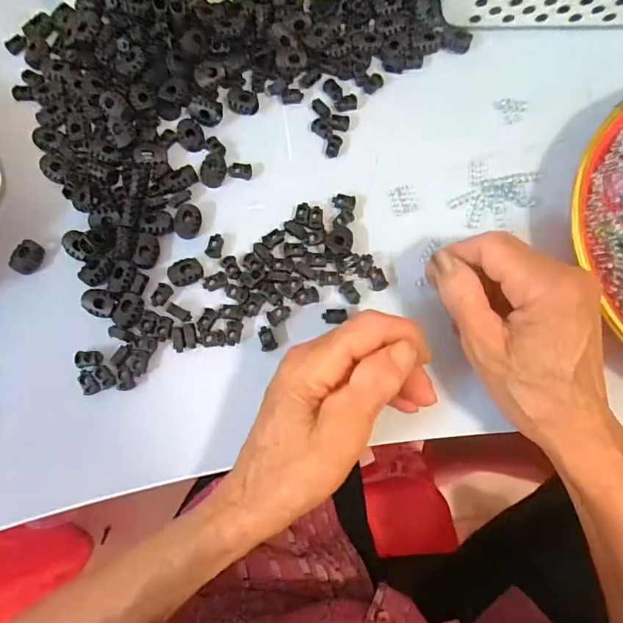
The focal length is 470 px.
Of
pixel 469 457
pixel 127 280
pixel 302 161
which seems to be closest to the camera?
pixel 127 280

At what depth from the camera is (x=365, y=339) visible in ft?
0.77

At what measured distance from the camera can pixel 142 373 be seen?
285 millimetres

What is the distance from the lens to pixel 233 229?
1.012 feet

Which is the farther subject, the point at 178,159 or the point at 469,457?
the point at 469,457

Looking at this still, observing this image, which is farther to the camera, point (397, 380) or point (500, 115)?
point (500, 115)

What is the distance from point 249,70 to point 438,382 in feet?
0.81

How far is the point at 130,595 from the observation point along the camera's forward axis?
22.9 centimetres

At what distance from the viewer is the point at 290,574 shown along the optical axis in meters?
0.35

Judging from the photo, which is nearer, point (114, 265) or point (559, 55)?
point (114, 265)

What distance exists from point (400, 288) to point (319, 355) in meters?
0.10

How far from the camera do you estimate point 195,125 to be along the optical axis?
32.1 centimetres

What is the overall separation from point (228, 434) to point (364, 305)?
0.11m

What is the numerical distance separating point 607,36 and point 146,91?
1.101 feet

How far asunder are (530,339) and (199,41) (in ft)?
0.95

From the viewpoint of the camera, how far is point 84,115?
0.32m

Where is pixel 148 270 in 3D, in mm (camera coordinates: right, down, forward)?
(-104, -26, 298)

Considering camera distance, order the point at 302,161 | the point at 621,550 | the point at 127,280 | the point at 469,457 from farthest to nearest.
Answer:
the point at 469,457
the point at 302,161
the point at 127,280
the point at 621,550

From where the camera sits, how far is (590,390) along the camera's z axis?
0.734 ft

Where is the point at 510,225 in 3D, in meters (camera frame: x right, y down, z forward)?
(0.129, -0.056, 0.304)

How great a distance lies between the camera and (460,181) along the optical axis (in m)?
0.31

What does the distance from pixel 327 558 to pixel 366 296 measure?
216 millimetres

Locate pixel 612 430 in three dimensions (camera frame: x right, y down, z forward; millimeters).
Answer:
(146, 58, 227)
